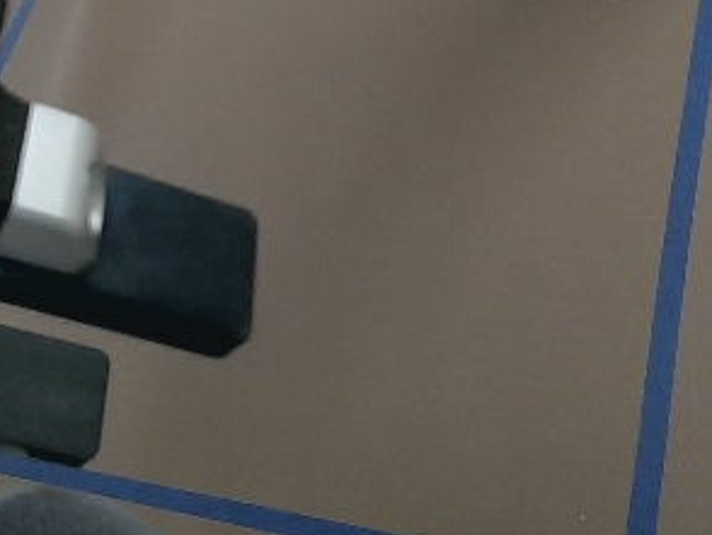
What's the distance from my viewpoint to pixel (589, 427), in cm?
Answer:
45.4 centimetres
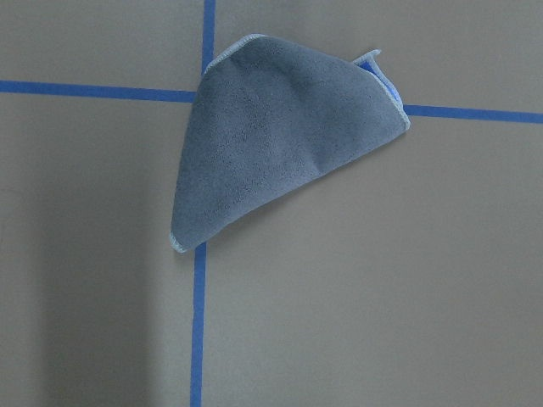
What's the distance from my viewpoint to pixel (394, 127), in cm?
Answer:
36.4 centimetres
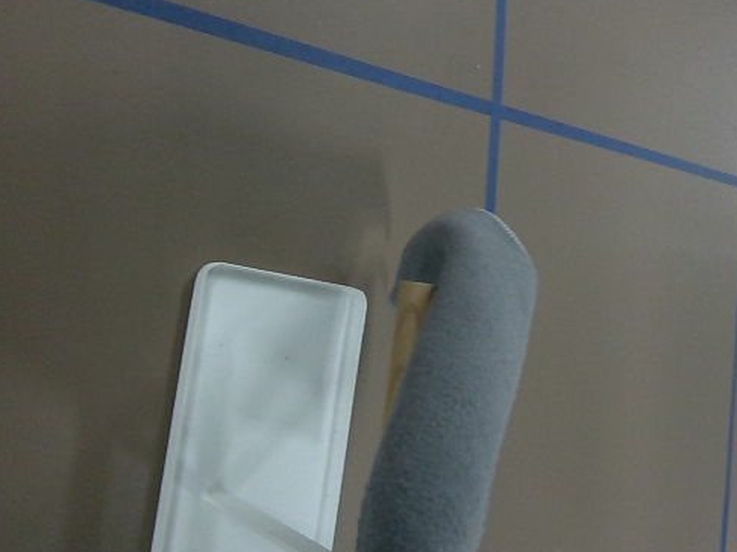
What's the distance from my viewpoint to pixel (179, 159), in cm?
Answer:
34.9 centimetres
